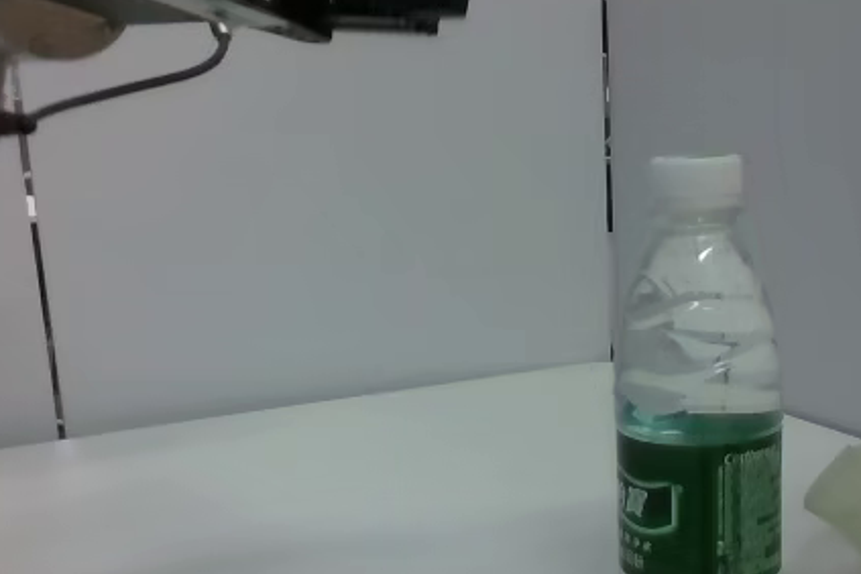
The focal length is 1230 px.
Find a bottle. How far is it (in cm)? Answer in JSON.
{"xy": [699, 373], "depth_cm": 41.5}
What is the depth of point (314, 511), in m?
0.627
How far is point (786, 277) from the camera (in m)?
0.753
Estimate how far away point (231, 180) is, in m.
0.816
